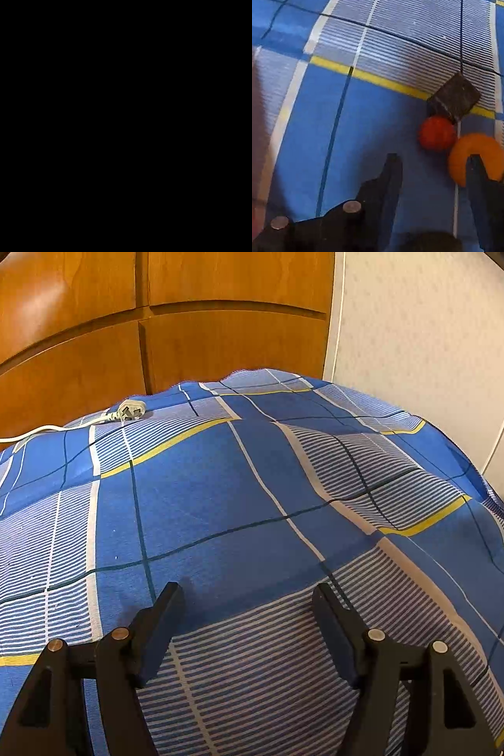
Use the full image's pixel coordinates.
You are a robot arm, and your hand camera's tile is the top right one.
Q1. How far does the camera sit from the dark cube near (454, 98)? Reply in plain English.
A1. About 16.6 centimetres from the camera.

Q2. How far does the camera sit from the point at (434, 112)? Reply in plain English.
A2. About 17.7 centimetres from the camera.

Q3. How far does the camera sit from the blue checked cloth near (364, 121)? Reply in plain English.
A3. About 17.4 centimetres from the camera.

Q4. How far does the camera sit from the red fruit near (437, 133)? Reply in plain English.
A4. About 16.5 centimetres from the camera.

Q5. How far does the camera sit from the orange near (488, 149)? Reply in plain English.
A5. About 15.4 centimetres from the camera.

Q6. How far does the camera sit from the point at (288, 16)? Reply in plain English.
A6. About 18.5 centimetres from the camera.

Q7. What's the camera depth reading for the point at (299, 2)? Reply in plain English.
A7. 19.2 centimetres.

